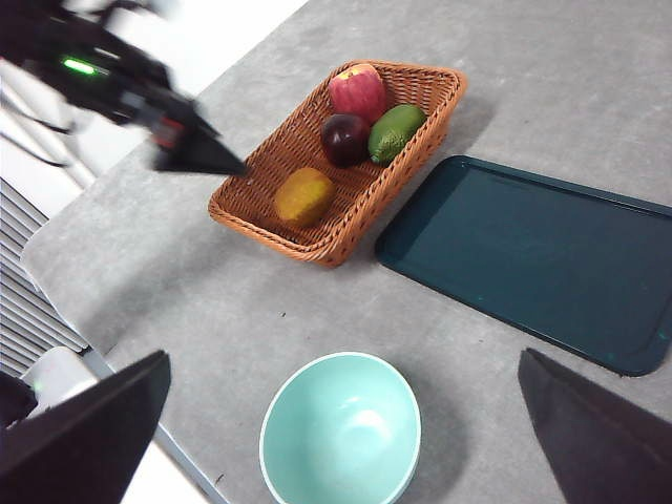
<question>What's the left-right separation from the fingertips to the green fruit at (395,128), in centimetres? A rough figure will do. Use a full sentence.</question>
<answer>The lateral shift required before the jaws line up with the green fruit at (395,128) is 6 cm right.</answer>
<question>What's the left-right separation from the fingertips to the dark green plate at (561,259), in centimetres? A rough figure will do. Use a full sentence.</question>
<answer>The lateral shift required before the jaws line up with the dark green plate at (561,259) is 19 cm right.</answer>
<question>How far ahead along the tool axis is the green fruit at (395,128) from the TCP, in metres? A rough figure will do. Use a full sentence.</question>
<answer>The green fruit at (395,128) lies ahead of the gripper tips, along the gripper axis, by 0.42 m.</answer>
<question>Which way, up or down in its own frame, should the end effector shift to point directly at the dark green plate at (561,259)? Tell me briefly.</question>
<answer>Go down.</answer>
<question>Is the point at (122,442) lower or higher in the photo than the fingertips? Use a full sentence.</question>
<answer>In the photo, the point at (122,442) appears lower than the fingertips.</answer>
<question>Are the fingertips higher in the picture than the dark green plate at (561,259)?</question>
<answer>No.</answer>
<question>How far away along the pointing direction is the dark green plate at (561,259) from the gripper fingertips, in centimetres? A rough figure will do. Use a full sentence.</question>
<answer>Projected onto the approach axis, the distance from the fingertips to the dark green plate at (561,259) comes to 28 cm.</answer>
